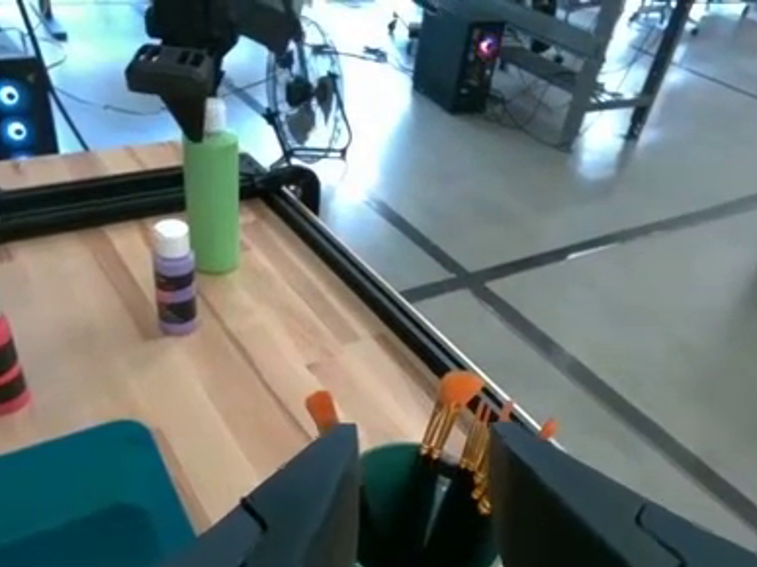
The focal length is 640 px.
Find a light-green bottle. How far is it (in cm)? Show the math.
Position in the image: (212, 155)
Opposite edges: (187, 186), (237, 185)
Apparent size = sqrt((237 - 187)**2 + (186 - 185)**2) = 50 px
True size ~ 4.5 cm
Distance = focal length * true size / apparent size = 640 * 4.5 / 50 = 57.6 cm
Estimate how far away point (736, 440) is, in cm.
179.5
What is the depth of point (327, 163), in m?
2.815
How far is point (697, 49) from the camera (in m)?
5.181
